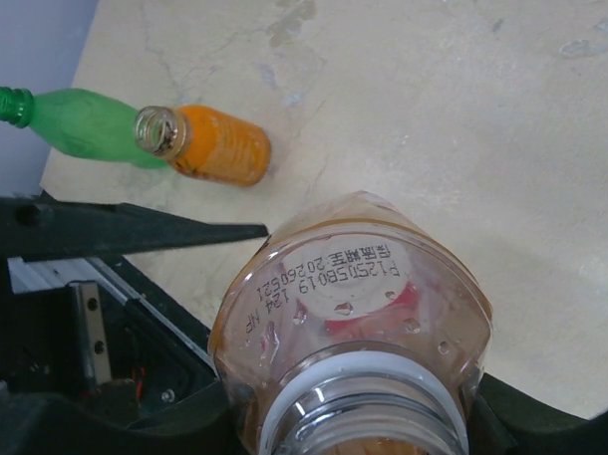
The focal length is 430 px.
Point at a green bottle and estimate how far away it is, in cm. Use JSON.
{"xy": [83, 121], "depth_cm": 36.8}
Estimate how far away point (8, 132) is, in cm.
54.2
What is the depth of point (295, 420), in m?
0.077
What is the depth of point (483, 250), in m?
0.339
